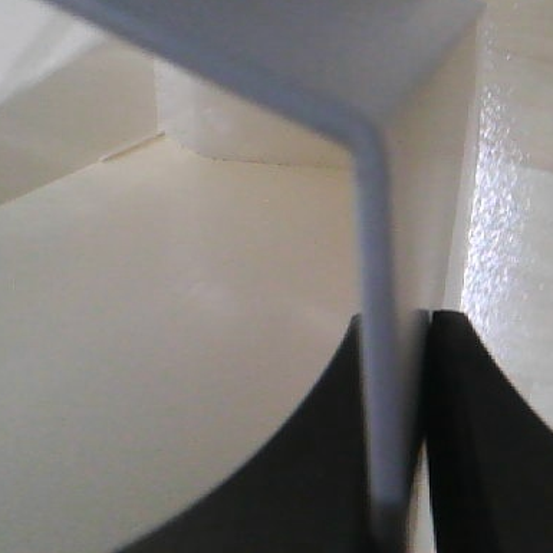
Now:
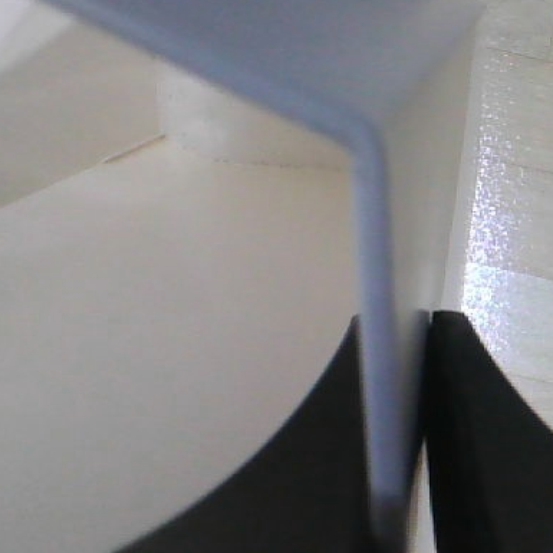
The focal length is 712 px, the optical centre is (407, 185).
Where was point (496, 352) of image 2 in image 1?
[515, 253]
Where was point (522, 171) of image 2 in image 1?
[542, 64]
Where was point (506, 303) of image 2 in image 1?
[525, 201]
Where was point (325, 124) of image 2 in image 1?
moved
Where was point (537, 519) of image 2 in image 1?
on the gripper
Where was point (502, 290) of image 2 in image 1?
[521, 189]
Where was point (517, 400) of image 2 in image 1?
on the gripper
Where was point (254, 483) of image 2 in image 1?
on the gripper
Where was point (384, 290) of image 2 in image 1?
moved
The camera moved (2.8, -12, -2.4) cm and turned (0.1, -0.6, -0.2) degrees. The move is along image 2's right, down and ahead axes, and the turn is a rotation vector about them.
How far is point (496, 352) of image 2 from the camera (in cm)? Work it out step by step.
In image 1: (515, 253)
Lens distortion: small
Corrected for the turn = (515, 253) rotated by (-0.1, 0.6, 0.2) degrees = (522, 255)
Parallax in y = 255 - 352 = -97 px
Pixels from centre = 255 - 185 = 70 px
Depth = (focal length * move down - pixels from centre * move ahead) / parallax = (712 * (-12) - 70 * (-2.4)) / (-97) = (-8544 - (-168)) / (-97) = -8376 / (-97) = 86.4 cm
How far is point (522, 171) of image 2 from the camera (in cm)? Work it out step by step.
In image 1: (542, 64)
Lens distortion: small
Corrected for the turn = (542, 64) rotated by (-0.1, 0.6, 0.2) degrees = (550, 66)
Parallax in y = 66 - 171 = -105 px
Pixels from centre = 66 - 185 = -119 px
Depth = (focal length * move down - pixels from centre * move ahead) / parallax = (712 * (-12) - (-119) * (-2.4)) / (-105) = (-8544 - 285.6) / (-105) = -8829.6 / (-105) = 84.1 cm
